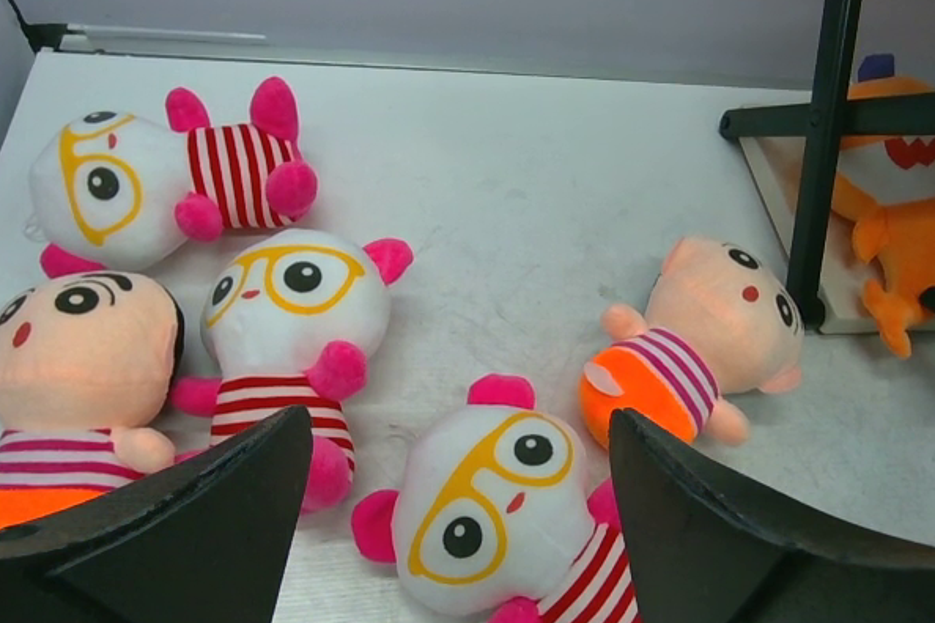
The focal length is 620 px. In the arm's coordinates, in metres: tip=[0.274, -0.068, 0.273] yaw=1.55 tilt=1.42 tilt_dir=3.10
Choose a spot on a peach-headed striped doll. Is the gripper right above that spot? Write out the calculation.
Peach-headed striped doll: pixel (82, 353)
Where the gripper would land: (425, 576)
Offset right in the picture ~ -0.187 m
Offset up in the picture ~ 0.097 m
Picture right, in the arm's axes = (cos(yaw), sin(yaw)) = (cos(1.55), sin(1.55)) = (0.021, 1.000)
Picture up, in the arm's axes = (-sin(yaw), cos(yaw)) = (-1.000, 0.021)
Move = offset right * picture right + offset up * picture up = -0.187 * (0.021, 1.000) + 0.097 * (-1.000, 0.021) = (-0.101, -0.185) m
New position = tip + move = (0.274, -0.068) + (-0.101, -0.185) = (0.173, -0.253) m
Distance to move = sqrt((-0.101)**2 + (-0.185)**2) = 0.211 m
Lined up (within 0.02 m)? 0.211 >= 0.02, so no
